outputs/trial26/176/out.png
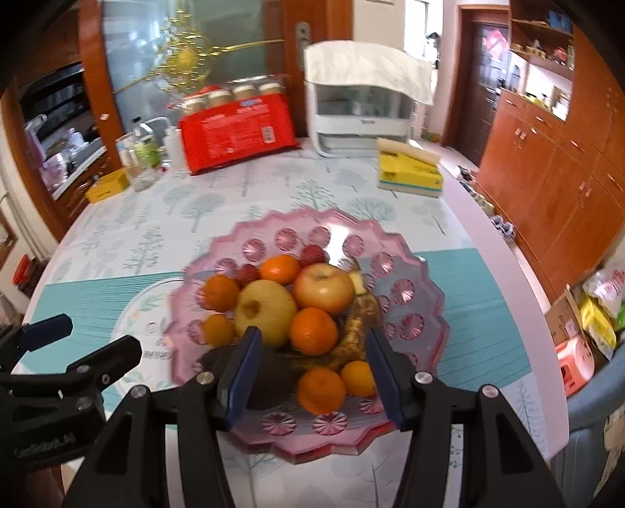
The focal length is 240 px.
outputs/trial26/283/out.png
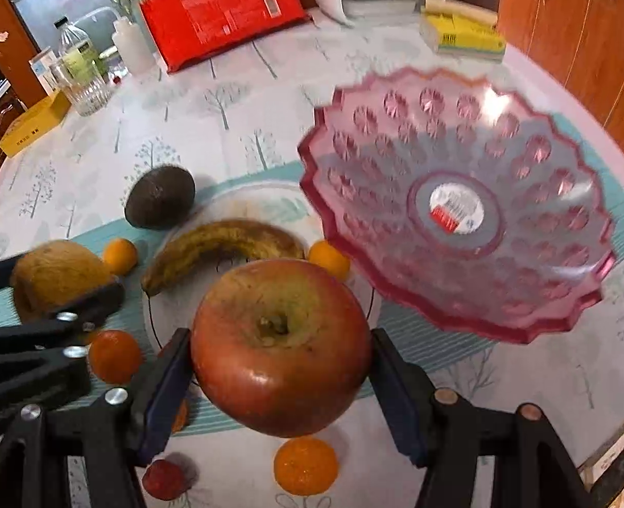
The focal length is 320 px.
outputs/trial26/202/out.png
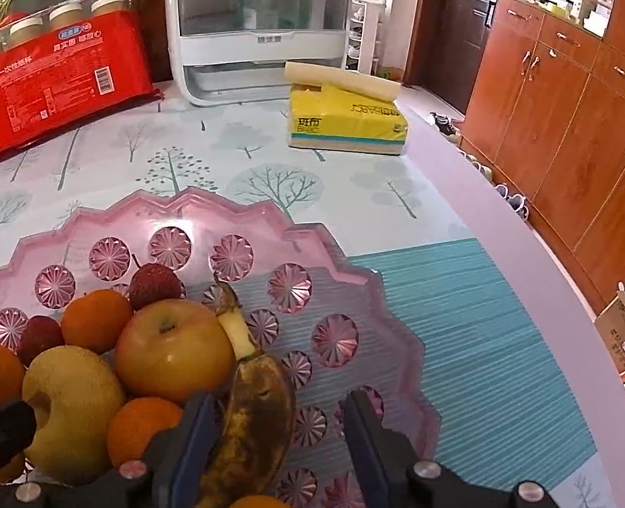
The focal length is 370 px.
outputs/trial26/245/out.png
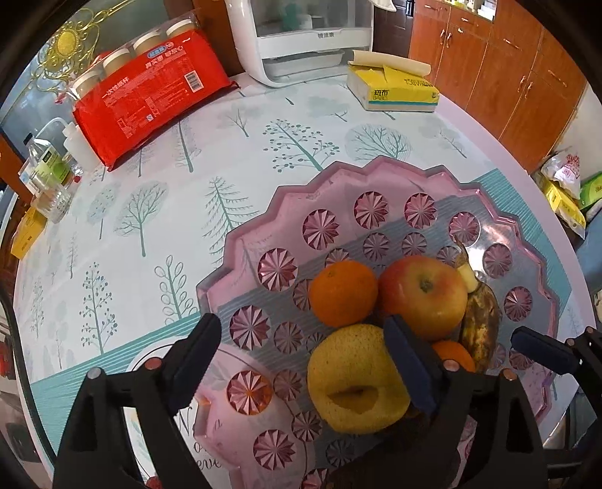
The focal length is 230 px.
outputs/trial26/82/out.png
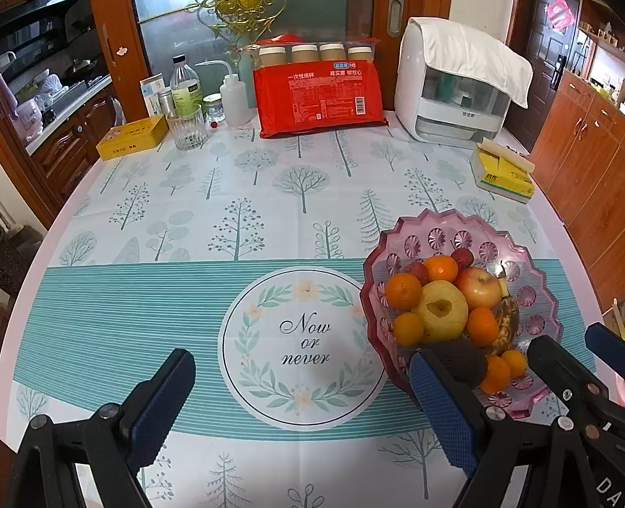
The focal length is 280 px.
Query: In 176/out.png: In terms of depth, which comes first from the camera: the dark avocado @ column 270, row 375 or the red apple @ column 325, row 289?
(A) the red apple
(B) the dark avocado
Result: B
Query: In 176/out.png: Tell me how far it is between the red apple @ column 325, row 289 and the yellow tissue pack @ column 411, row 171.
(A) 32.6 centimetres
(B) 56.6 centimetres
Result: A
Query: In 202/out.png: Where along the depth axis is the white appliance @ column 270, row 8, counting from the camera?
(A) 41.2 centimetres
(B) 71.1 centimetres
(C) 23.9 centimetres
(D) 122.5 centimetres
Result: A
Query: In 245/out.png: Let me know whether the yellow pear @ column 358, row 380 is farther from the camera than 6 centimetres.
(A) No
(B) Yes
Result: B
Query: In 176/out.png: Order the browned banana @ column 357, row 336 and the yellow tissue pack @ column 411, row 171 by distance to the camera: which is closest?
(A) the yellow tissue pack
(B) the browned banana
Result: B
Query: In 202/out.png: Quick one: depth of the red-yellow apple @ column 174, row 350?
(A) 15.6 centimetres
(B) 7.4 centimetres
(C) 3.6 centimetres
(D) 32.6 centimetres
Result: A
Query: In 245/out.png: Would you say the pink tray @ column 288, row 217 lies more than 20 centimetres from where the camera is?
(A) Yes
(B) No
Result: B
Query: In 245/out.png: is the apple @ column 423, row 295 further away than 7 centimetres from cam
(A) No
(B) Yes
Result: B
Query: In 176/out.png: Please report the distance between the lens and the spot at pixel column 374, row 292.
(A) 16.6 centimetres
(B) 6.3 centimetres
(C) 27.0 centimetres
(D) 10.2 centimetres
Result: C
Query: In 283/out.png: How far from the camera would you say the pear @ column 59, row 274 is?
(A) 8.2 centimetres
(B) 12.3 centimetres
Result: B
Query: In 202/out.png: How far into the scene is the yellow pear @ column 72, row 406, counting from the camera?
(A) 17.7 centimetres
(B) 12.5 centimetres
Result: B
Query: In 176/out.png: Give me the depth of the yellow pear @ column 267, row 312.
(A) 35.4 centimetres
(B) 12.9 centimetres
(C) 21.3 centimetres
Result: C
